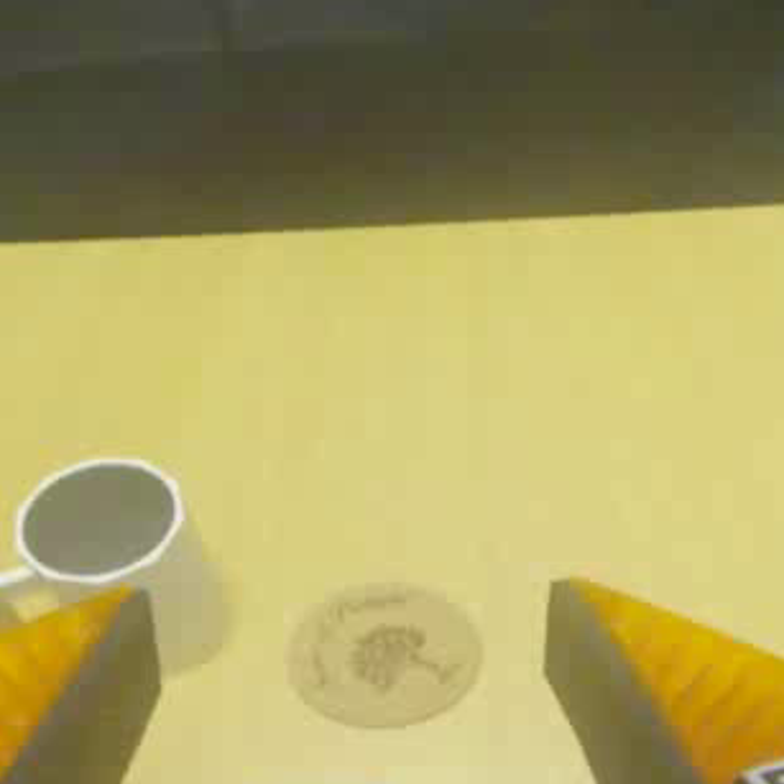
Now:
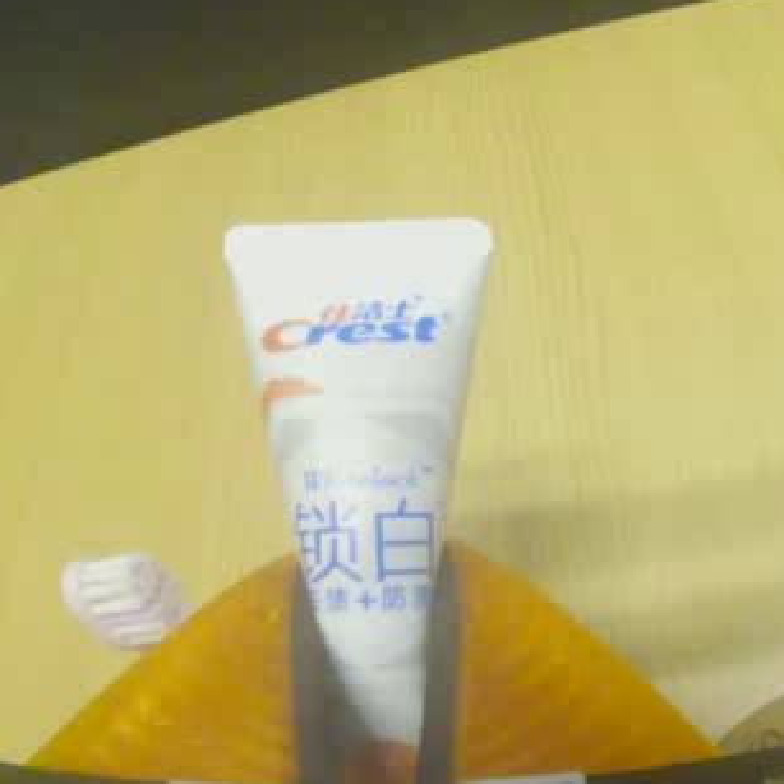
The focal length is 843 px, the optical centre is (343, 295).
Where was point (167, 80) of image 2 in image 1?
[99, 199]
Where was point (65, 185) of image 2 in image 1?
[10, 251]
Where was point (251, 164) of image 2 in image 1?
[135, 264]
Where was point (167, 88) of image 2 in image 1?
[97, 205]
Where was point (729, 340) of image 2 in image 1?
[366, 395]
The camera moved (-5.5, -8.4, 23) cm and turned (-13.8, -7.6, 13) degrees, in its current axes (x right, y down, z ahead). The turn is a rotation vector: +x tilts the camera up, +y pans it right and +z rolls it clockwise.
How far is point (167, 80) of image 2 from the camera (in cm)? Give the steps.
Match in image 1: (99, 199)
Lens distortion: too large to triangulate
Depth ≈ 58.0 cm
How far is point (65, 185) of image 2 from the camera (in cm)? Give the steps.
Match in image 1: (10, 251)
Lens distortion: too large to triangulate
Depth ≈ 52.4 cm
